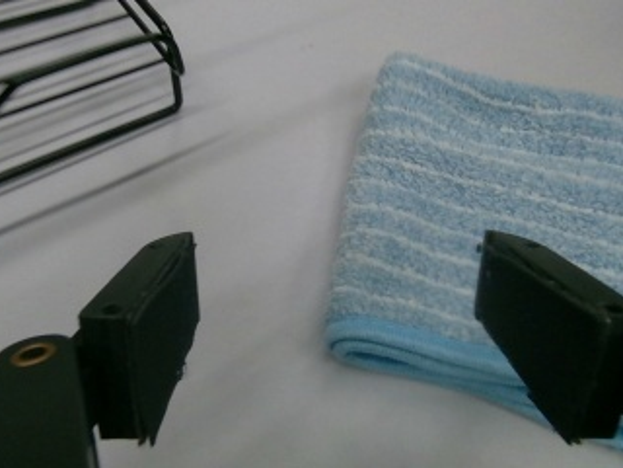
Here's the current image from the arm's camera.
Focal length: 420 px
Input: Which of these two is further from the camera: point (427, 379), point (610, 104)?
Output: point (610, 104)
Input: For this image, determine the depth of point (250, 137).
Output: 0.212 metres
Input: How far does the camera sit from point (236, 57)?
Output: 0.242 metres
